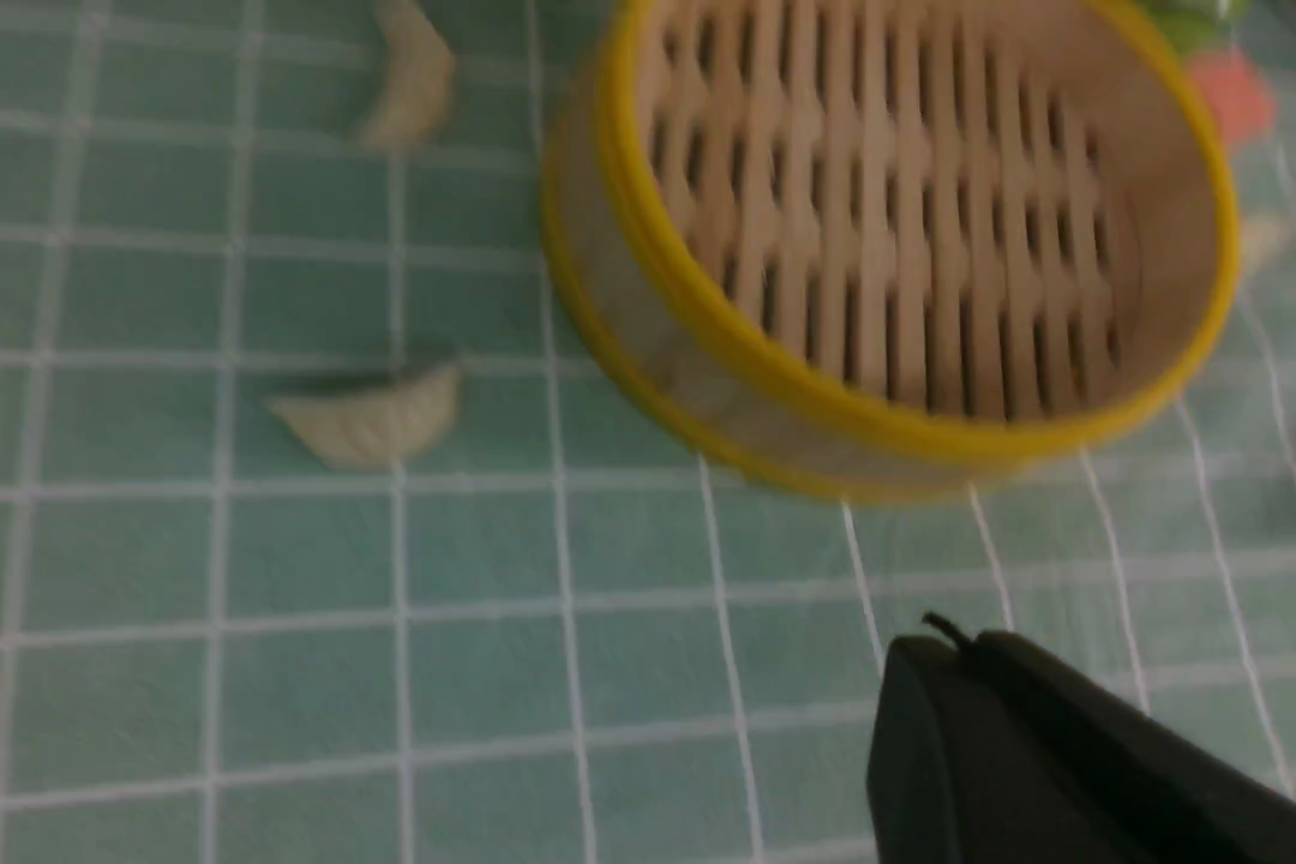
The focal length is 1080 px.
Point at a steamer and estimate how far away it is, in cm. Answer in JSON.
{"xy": [841, 414], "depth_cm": 30.2}
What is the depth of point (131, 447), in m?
0.304
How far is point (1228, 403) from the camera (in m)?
0.462
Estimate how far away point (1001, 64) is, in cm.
41.2
